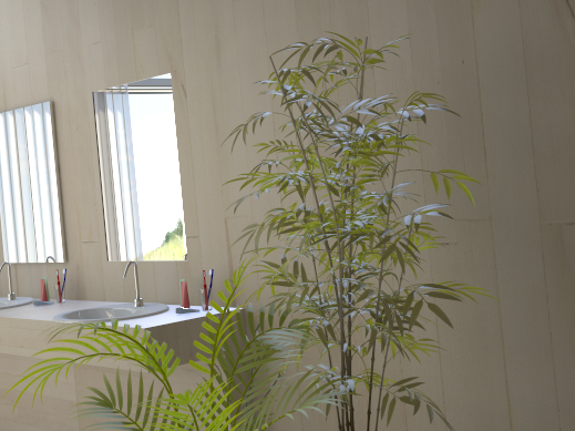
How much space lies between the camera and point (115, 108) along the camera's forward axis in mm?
4794

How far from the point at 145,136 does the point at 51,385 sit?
150 centimetres

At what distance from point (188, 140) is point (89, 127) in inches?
32.0

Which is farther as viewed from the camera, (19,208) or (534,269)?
(19,208)

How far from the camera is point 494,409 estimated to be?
11.1 feet

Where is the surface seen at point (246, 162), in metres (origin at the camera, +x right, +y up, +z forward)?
(-0.17, 0.23, 4.14)

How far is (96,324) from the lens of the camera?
234cm

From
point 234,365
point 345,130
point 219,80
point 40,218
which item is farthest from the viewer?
point 40,218

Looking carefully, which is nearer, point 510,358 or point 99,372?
point 510,358

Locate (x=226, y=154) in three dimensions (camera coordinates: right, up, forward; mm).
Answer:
(-265, 264, 4229)

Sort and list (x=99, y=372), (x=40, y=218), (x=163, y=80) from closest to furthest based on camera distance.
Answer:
(x=163, y=80) → (x=99, y=372) → (x=40, y=218)

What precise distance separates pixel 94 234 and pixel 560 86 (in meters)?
2.71

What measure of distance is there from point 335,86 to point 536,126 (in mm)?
781

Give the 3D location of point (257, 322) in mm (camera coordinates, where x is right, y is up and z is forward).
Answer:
(-129, -455, 4180)

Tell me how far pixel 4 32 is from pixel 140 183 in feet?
4.93

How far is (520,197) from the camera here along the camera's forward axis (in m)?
3.22

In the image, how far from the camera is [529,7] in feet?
10.3

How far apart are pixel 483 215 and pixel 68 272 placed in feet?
8.72

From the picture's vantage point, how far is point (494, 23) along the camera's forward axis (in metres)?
3.23

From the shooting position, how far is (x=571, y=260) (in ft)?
10.2

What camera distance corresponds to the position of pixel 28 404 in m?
5.38

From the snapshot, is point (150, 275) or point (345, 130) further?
point (150, 275)

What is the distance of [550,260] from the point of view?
317 cm
